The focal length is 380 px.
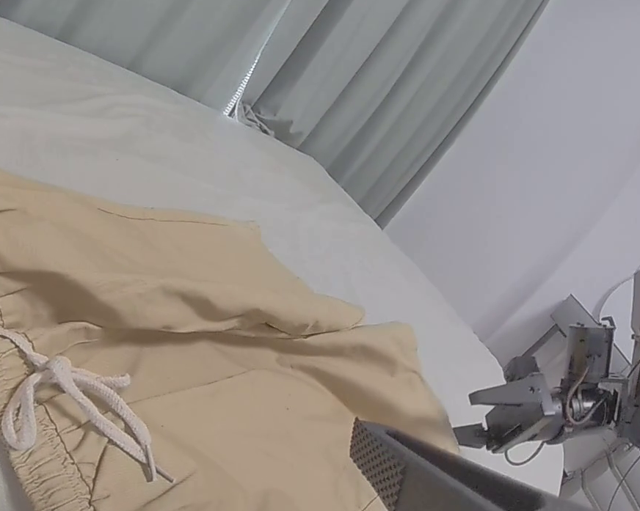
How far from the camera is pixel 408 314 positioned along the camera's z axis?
32.73 inches

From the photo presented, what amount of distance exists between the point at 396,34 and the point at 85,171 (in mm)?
1559

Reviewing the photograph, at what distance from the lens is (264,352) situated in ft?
1.22

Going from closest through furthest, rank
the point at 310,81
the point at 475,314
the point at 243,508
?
the point at 243,508 < the point at 310,81 < the point at 475,314

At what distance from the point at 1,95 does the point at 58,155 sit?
15.4cm

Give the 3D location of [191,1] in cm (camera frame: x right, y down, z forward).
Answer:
(-33.5, -78.7, 98.8)

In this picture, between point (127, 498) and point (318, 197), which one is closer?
point (127, 498)

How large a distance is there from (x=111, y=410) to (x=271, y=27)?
4.429 ft

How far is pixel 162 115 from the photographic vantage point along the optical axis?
30.93 inches

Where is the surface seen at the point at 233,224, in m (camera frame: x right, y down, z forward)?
(-0.121, -0.044, 0.541)

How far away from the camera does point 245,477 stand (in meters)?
0.25

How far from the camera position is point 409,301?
3.026 feet

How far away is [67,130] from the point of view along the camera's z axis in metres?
0.42

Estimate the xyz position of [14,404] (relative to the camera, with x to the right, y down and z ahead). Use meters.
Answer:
(-0.144, 0.079, 0.139)

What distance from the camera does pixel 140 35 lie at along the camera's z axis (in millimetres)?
965

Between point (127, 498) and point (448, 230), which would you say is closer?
point (127, 498)

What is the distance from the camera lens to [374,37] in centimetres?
147.8

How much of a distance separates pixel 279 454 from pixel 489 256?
2.12 m

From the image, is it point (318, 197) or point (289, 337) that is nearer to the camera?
point (289, 337)

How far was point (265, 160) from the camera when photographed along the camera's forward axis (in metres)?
1.09

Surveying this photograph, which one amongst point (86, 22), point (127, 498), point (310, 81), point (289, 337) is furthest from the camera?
point (310, 81)

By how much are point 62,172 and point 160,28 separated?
0.91 m

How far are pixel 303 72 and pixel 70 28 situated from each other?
862 mm
